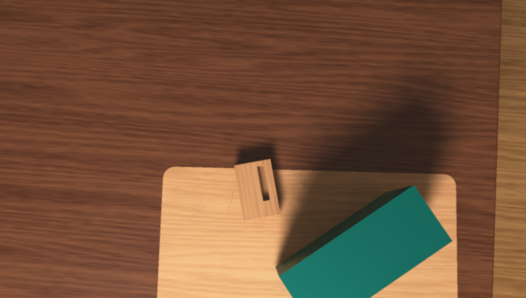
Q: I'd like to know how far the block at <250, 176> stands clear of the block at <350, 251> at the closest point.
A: Around 0.049 metres
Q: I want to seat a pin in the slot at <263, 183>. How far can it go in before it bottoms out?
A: Around 0.012 metres
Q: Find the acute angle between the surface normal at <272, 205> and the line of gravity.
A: Around 0°
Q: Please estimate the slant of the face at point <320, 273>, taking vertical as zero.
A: Around 90°
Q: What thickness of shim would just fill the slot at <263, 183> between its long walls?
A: Around 0.008 metres
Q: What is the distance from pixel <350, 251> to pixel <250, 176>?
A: Around 0.174 metres
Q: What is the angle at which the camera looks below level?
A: Around 83°
